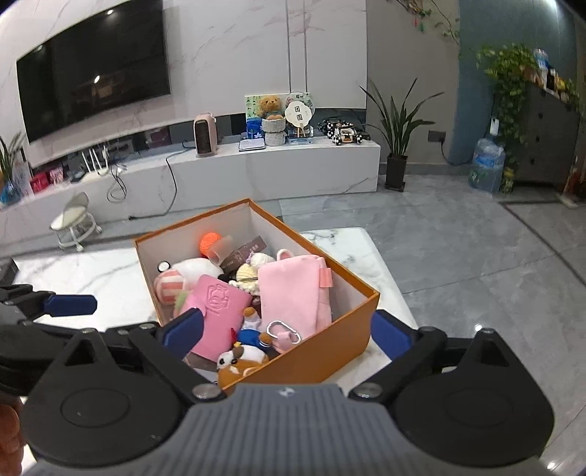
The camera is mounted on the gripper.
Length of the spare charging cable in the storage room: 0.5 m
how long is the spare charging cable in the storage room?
The spare charging cable is 0.5 m long.
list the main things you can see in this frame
I can see an open box of soft toys and pink items, a wall-mounted screen, potted plants, a large water bottle, a white counter and black gripper parts.
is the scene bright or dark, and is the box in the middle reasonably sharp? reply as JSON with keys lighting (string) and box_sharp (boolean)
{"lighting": "bright", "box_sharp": true}
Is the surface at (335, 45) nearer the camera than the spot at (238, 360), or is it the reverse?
spot at (238, 360)
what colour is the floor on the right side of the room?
The floor on the right is grey.
